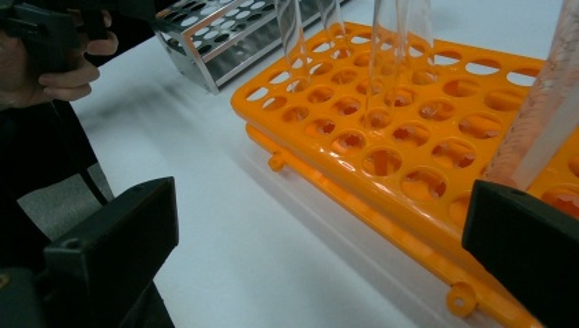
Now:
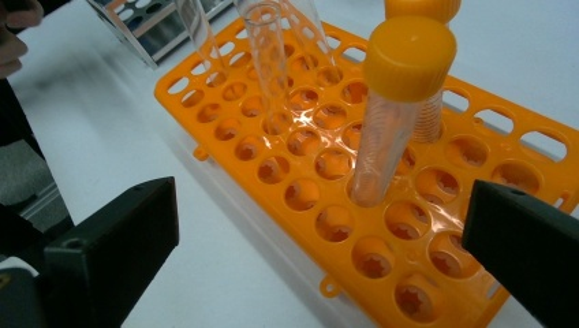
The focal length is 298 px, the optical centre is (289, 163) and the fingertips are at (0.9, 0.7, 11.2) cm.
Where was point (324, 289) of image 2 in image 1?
[451, 302]
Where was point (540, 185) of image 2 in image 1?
out of view
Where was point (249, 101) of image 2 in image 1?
[341, 101]
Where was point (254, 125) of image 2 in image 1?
[350, 121]
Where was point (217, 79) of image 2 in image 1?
[299, 87]
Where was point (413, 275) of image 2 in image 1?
out of view
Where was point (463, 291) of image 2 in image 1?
out of view
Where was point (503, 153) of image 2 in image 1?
out of view
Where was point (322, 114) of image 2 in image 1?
[426, 109]
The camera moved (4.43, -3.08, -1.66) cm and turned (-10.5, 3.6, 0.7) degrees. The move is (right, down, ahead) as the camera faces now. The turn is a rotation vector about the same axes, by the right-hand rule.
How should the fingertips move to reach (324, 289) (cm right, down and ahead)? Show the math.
In image 1: (451, 302)
Lens distortion: small
Corrected for the turn = (451, 302) rotated by (10.5, -3.6, -0.7) degrees = (420, 235)
Disparity in x = 420 − 324 = 96 px
Pixels from centre = 420 − 289 = 131 px
Depth = (focal length × move right − pixels from centre × move ahead) ÷ disparity = (298 × 4.43 − 131 × (-1.66)) ÷ 96 = (1320.14 − (-217.46)) ÷ 96 = 1537.6 ÷ 96 = 16.0 cm
Right of the camera = (x − centre x) × depth ÷ focal length = (324 − 289) × 16.0 ÷ 298 = 1.9 cm
Down from the camera = (y − centre y) × depth ÷ focal length = (289 − 163) × 16.0 ÷ 298 = 6.8 cm
From the fingertips = (right, down, depth) − fingertips = (1.9, 6.8, 16.0) − (0.9, 0.7, 11.2) = (1.0, 6.1, 4.8) cm
Would closing now pinch that exact spot? no
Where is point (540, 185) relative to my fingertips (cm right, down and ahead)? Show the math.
In image 1: out of view, so can't triangulate
Depth by eye ≈ 12.6 cm
Right of the camera = (x − centre x) × depth ÷ focal length = (540 − 289) × 12.6 ÷ 298 = 10.6 cm
Down from the camera = (y − centre y) × depth ÷ focal length = (185 − 163) × 12.6 ÷ 298 = 0.9 cm
From the fingertips = (right, down, depth) − fingertips = (10.6, 0.9, 12.6) − (0.9, 0.7, 11.2) = (9.7, 0.2, 1.4) cm
Would closing now pinch that exact spot? no
